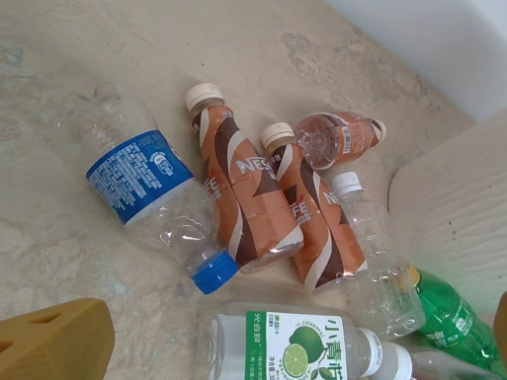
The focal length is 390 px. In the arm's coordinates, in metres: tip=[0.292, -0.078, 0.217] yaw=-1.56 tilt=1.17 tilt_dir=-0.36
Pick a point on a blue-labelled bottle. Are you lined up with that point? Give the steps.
Blue-labelled bottle: at (110, 134)
Going straight down, the gripper lands at: (77, 372)
Offset right in the image ≈ -0.032 m (measured in the arm's xy plane; from this camera angle, the point appears right of the landing spot)
Offset up in the image ≈ 0.130 m
Image right, in the arm's axes = (cos(yaw), sin(yaw)) = (cos(-1.56), sin(-1.56)) = (0.011, -1.000)
Image up, in the arm's axes = (-sin(yaw), cos(yaw)) = (1.000, 0.011)
Move = offset right · image right + offset up · image up = -0.032 · (0.011, -1.000) + 0.130 · (1.000, 0.011) = (0.130, 0.033) m
New position = tip + move = (0.292, -0.078) + (0.130, 0.033) = (0.422, -0.045) m
Distance to move = √(0.130² + 0.033²) = 0.134 m
Lined up (within 0.02 m)? 0.134 ≥ 0.02, so no
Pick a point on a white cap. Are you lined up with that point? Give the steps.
White cap: at (200, 92)
Going straight down, the gripper lands at: (77, 372)
Offset right in the image ≈ 0.027 m
Offset up in the image ≈ 0.217 m
Image right, in the arm's axes = (cos(yaw), sin(yaw)) = (cos(-1.56), sin(-1.56)) = (0.011, -1.000)
Image up, in the arm's axes = (-sin(yaw), cos(yaw)) = (1.000, 0.011)
Move = offset right · image right + offset up · image up = 0.027 · (0.011, -1.000) + 0.217 · (1.000, 0.011) = (0.217, -0.025) m
New position = tip + move = (0.292, -0.078) + (0.217, -0.025) = (0.509, -0.103) m
Distance to move = √(0.217² + (-0.025)²) = 0.218 m
Lined up (within 0.02 m)? 0.218 ≥ 0.02, so no
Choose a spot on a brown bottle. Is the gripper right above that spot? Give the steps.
Brown bottle: at (259, 230)
Going straight down, the gripper lands at: (77, 372)
Offset right in the image ≈ 0.081 m
Offset up in the image ≈ 0.094 m
Image right, in the arm's axes = (cos(yaw), sin(yaw)) = (cos(-1.56), sin(-1.56)) = (0.011, -1.000)
Image up, in the arm's axes = (-sin(yaw), cos(yaw)) = (1.000, 0.011)
Move = offset right · image right + offset up · image up = 0.081 · (0.011, -1.000) + 0.094 · (1.000, 0.011) = (0.095, -0.080) m
New position = tip + move = (0.292, -0.078) + (0.095, -0.080) = (0.387, -0.158) m
Distance to move = √(0.095² + (-0.080)²) = 0.124 m
Lined up (within 0.02 m)? 0.124 ≥ 0.02, so no
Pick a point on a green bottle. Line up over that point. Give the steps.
Green bottle: at (453, 329)
Going straight down, the gripper lands at: (77, 372)
Offset right in the image ≈ 0.331 m
Offset up in the image ≈ 0.057 m
Image right, in the arm's axes = (cos(yaw), sin(yaw)) = (cos(-1.56), sin(-1.56)) = (0.011, -1.000)
Image up, in the arm's axes = (-sin(yaw), cos(yaw)) = (1.000, 0.011)
Move = offset right · image right + offset up · image up = 0.331 · (0.011, -1.000) + 0.057 · (1.000, 0.011) = (0.061, -0.330) m
New position = tip + move = (0.292, -0.078) + (0.061, -0.330) = (0.353, -0.408) m
Distance to move = √(0.061² + (-0.330)²) = 0.336 m
Lined up before moving (within 0.02 m)? 0.336 ≥ 0.02, so no
